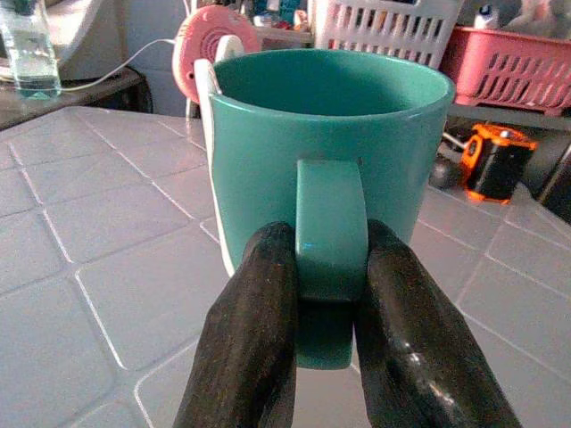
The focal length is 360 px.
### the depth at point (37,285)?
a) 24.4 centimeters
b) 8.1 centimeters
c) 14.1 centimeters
a

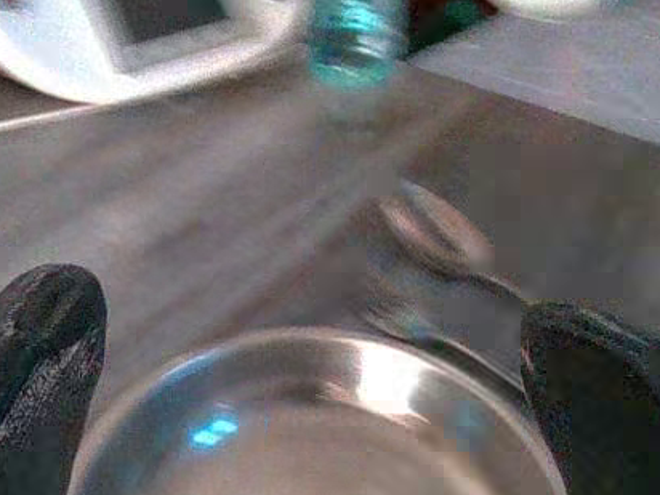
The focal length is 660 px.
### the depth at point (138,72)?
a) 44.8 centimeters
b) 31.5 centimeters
a

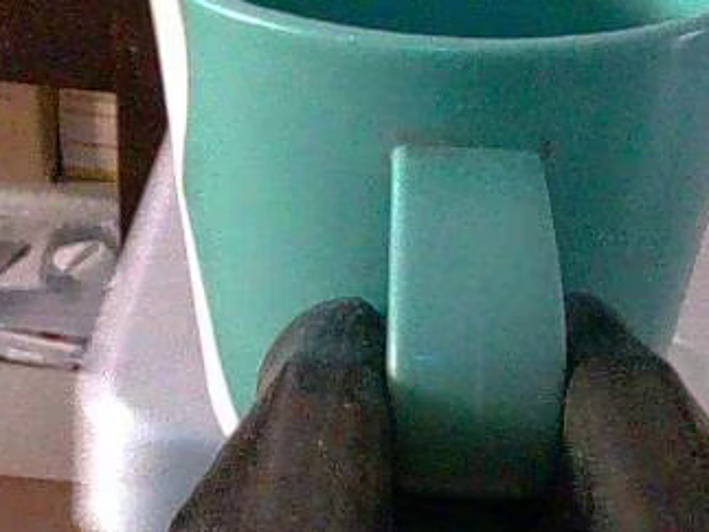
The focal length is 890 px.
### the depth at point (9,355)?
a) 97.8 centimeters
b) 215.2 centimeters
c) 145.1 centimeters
a

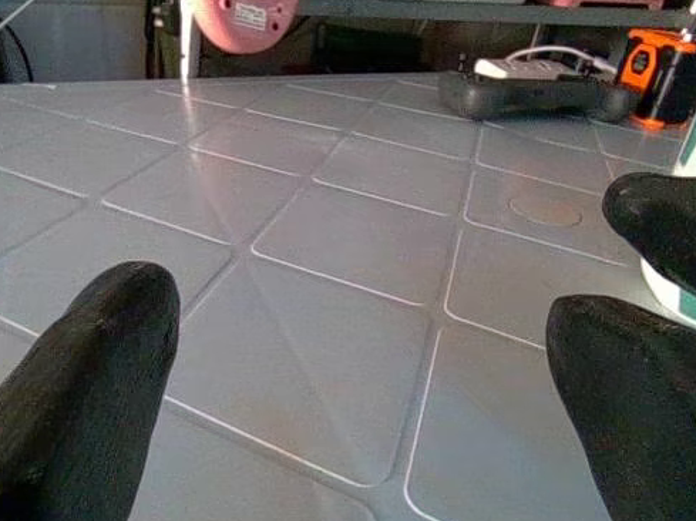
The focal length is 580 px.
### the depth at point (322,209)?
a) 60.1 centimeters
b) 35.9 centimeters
b

